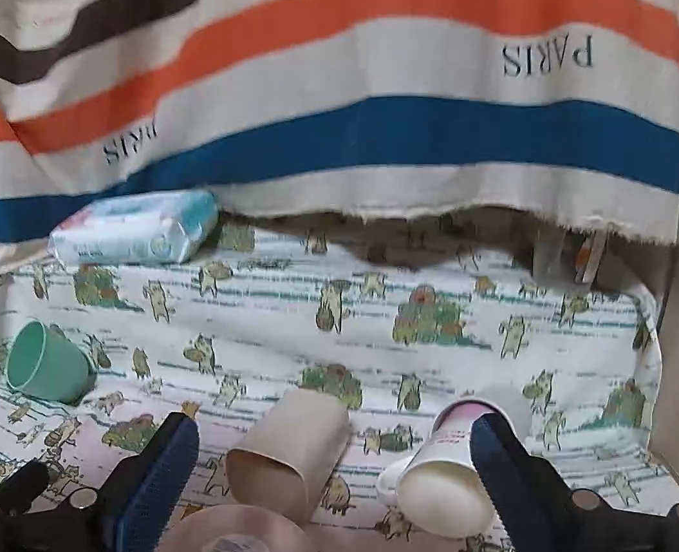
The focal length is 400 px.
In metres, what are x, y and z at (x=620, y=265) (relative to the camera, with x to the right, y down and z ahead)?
(0.368, -0.022, 0.424)

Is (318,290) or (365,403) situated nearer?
(318,290)

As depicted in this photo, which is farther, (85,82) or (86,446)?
(85,82)

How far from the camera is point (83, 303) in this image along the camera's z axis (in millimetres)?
428

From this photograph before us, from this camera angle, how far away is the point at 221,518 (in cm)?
16.7

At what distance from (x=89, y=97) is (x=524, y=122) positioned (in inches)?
20.50

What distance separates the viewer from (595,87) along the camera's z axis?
0.878 feet

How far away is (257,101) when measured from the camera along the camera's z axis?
1.296ft

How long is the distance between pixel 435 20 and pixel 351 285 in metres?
0.28

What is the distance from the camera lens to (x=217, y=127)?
1.384 feet

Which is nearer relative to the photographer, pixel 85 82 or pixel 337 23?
pixel 337 23

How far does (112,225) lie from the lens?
0.41 m

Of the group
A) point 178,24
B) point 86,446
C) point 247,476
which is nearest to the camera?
point 247,476

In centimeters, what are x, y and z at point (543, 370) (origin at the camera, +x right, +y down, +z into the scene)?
(23.5, 10.4, 40.3)

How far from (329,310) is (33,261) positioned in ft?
1.38

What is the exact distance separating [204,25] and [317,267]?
0.32m

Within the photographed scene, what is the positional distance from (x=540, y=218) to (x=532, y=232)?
0.543 feet

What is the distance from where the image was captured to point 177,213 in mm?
413

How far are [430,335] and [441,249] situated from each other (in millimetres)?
126

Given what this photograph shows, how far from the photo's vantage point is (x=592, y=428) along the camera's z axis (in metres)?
0.40

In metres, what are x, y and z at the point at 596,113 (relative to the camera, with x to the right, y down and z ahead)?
(0.226, -0.149, 0.275)

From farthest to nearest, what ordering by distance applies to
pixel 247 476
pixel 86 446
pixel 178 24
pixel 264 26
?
pixel 178 24 > pixel 264 26 > pixel 86 446 > pixel 247 476

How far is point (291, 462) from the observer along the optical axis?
9.91 inches
